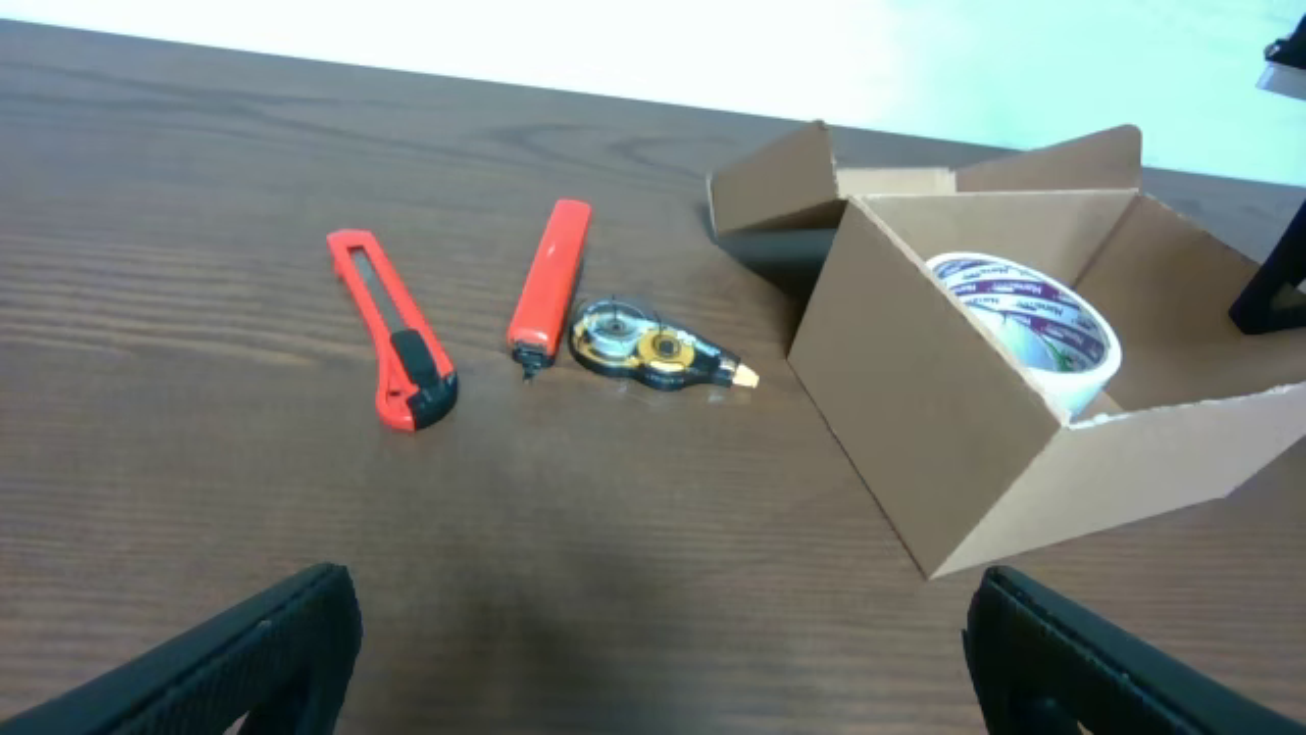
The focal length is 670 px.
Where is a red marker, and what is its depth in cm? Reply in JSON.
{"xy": [551, 278], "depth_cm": 31.8}
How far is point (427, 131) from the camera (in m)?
0.477
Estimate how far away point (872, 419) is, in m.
0.297
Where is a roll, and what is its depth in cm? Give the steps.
Location: (1035, 315)
Edges: (973, 253), (1103, 383)
Apparent span = √((1103 − 973)² + (383 − 253)²) = 184 px
Physical span ≈ 8.2 cm
Depth = focal length × physical span / apparent span = 670 × 8.2 / 184 = 29.9 cm
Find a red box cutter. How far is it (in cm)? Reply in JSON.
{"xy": [415, 368], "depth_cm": 29.2}
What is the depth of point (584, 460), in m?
0.288
